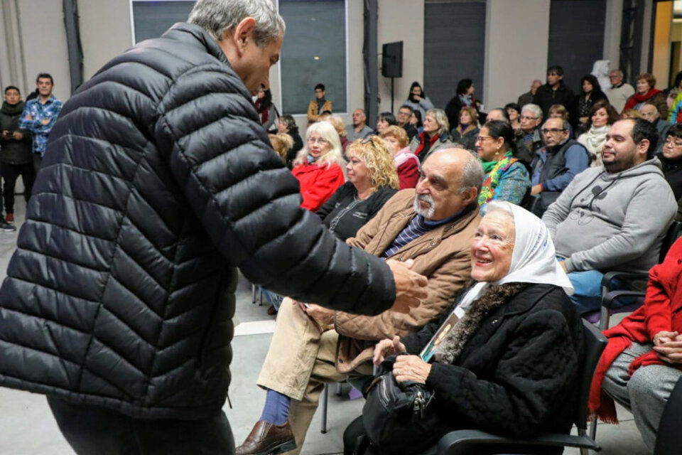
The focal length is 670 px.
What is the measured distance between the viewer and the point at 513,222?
2117mm

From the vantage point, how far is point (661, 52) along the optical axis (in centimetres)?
1250

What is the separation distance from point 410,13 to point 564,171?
7.15m

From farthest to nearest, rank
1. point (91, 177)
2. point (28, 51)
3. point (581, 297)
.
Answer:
point (28, 51) → point (581, 297) → point (91, 177)

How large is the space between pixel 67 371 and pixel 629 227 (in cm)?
282

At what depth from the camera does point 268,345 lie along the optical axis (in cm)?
401

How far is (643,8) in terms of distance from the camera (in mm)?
11992

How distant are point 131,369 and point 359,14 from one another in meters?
11.1

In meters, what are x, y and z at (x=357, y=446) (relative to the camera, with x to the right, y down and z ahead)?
(0.06, 0.72, 2.21)

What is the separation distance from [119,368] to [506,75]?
1190cm

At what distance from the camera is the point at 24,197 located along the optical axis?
10039 millimetres

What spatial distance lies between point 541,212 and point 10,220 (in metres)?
6.25

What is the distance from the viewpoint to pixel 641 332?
8.49 ft

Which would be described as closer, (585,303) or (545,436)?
(545,436)

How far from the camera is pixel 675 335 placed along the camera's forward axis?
238cm

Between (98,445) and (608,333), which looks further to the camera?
(608,333)

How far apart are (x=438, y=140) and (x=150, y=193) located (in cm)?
640

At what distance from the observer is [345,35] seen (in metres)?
11.7

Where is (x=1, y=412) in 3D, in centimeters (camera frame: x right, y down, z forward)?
(-165, 90, 324)

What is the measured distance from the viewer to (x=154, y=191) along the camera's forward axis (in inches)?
49.7

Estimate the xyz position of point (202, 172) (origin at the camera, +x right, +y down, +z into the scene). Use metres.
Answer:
(-0.25, -0.10, 1.21)

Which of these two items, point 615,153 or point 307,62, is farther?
point 307,62

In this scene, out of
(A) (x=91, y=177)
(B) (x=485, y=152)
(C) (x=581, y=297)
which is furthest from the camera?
(B) (x=485, y=152)
